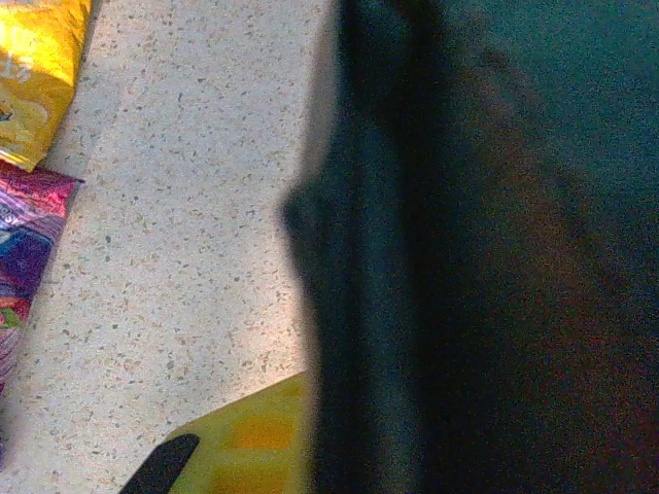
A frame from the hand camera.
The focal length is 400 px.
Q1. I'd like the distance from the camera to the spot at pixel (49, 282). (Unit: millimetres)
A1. About 228 mm

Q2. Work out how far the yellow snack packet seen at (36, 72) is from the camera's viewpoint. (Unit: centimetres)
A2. About 23.6 cm

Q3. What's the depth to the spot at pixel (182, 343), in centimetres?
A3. About 23.8 cm

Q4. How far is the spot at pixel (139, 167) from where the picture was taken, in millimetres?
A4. About 250 mm

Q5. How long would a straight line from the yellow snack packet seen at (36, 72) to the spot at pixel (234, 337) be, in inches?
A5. About 7.7 in

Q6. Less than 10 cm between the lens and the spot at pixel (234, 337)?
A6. No

